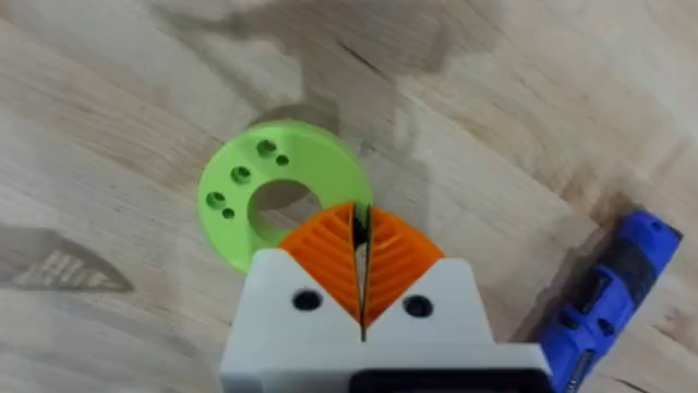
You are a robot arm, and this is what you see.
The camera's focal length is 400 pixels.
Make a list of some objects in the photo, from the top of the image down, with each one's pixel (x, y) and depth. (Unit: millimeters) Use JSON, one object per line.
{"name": "green plastic ring", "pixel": [307, 154], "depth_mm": 182}
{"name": "blue power tool", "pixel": [587, 325], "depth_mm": 308}

